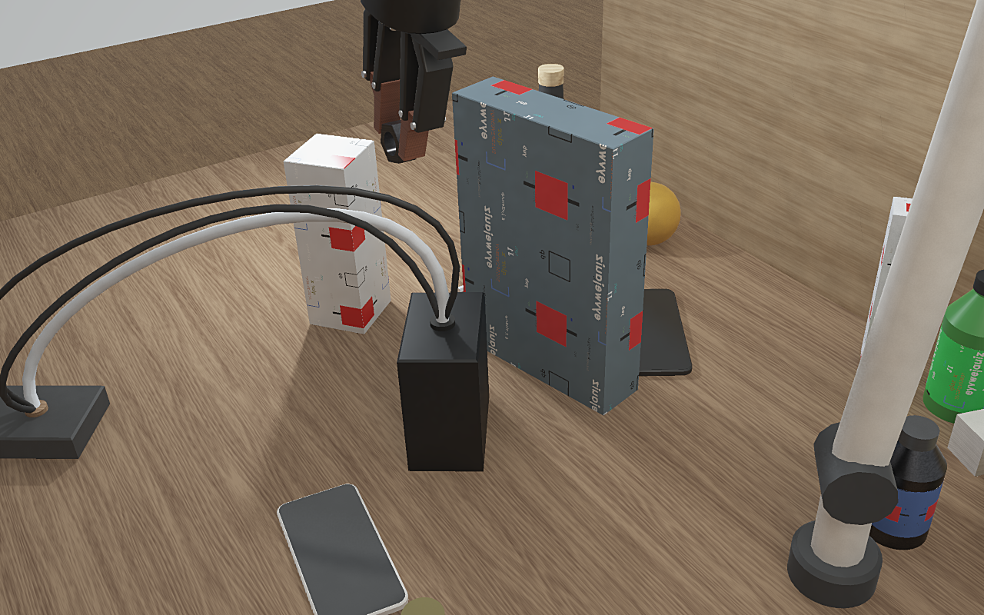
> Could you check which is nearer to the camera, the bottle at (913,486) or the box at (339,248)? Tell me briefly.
The closer one is the bottle.
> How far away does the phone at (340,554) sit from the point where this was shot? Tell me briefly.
33.5 in, roughly.
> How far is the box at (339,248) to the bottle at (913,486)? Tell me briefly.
Straight line: 24.1 in.
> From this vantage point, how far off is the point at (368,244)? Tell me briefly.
Its depth is about 43.7 in.
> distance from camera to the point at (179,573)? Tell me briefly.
33.5 in or so.
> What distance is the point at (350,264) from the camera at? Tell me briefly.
It's roughly 42.8 in from the lens.
